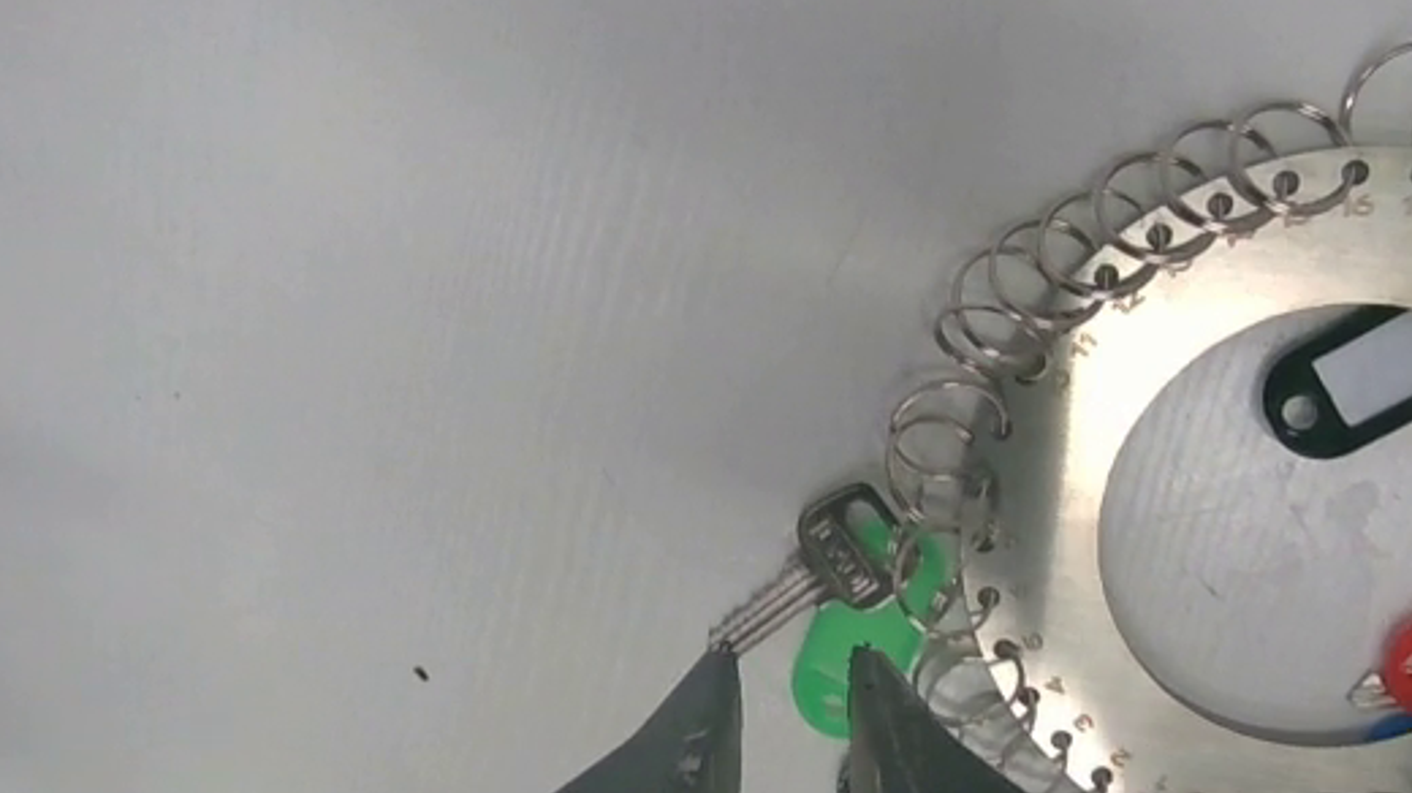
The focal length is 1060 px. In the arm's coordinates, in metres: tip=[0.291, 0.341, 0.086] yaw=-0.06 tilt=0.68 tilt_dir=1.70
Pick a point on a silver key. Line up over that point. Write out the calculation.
Silver key: pixel (832, 566)
Going straight down, the gripper lands at: (849, 557)
Error right in the picture ~ -0.004 m
Error up in the picture ~ -0.001 m
Picture right, in the arm's axes = (cos(yaw), sin(yaw)) = (cos(-0.06), sin(-0.06)) = (0.998, -0.060)
Picture up, in the arm's axes = (-sin(yaw), cos(yaw)) = (0.060, 0.998)
Move = error right * picture right + error up * picture up = -0.004 * (0.998, -0.060) + (-0.001) * (0.060, 0.998) = (-0.004, -0.001) m
Target = tip + move = (0.291, 0.341) + (-0.004, -0.001) = (0.287, 0.340) m
Length of the move = sqrt((-0.004)**2 + (-0.001)**2) = 0.004 m
Lined up before moving (within 0.02 m)? 0.004 < 0.02, so yes
